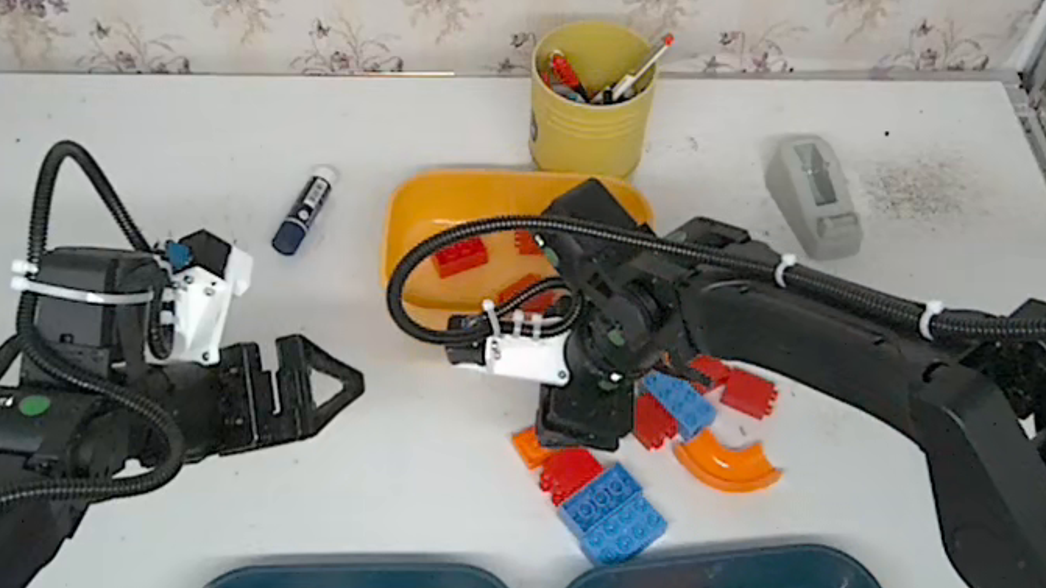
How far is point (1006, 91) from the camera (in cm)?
125.2
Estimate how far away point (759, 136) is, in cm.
119.5
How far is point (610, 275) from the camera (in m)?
0.753
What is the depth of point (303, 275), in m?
1.082
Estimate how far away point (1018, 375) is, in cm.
56.5
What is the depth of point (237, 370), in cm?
71.3
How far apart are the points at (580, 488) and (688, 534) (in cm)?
9.5
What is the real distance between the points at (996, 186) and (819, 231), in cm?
22.9
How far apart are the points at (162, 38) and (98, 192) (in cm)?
52.6
